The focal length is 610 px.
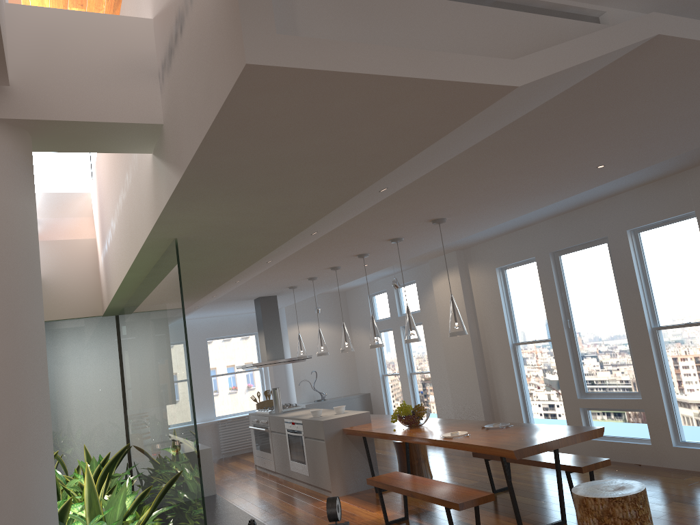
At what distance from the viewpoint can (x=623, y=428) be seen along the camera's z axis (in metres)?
6.37

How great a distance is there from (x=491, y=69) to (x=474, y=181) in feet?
7.28

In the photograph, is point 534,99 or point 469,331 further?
point 469,331

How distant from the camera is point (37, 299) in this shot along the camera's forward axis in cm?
230

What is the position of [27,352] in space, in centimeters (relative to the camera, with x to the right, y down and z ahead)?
(-117, 33, 220)

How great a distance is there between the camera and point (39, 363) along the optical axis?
2251 millimetres

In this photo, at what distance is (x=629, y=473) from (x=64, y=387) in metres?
5.62

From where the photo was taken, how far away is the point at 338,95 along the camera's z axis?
1.76m

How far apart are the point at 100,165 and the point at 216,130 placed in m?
3.95

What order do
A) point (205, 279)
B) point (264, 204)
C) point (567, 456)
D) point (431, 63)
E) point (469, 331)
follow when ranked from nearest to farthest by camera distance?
point (431, 63), point (264, 204), point (205, 279), point (567, 456), point (469, 331)

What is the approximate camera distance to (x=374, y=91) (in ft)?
5.80

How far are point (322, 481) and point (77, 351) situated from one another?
299 centimetres

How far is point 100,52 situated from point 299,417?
577cm

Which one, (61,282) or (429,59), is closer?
(429,59)

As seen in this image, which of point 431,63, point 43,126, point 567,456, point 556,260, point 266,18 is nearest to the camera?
point 266,18

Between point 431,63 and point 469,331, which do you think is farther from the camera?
point 469,331

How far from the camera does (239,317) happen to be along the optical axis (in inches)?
453

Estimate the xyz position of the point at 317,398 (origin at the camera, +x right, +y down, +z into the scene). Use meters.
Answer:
(-0.60, 2.54, 11.29)

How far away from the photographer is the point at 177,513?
148 inches

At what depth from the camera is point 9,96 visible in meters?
2.29

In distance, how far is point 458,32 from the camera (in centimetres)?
200

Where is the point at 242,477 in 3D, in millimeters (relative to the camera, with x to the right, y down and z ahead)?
(-1537, 3070, 8656)

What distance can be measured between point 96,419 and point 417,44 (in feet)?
18.2
